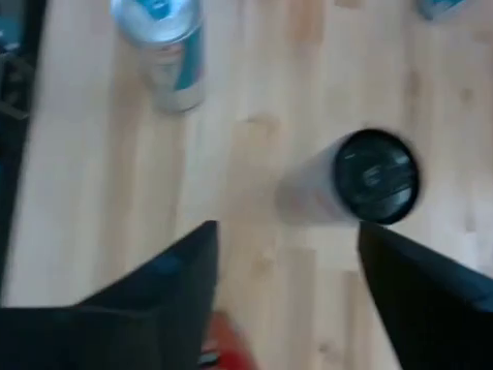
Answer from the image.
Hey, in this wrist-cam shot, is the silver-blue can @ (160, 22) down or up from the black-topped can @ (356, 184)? Up.
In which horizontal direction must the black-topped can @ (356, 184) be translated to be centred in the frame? Left.
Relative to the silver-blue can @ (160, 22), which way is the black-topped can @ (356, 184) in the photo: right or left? Right.
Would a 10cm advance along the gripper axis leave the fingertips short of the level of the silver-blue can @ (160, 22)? Yes.
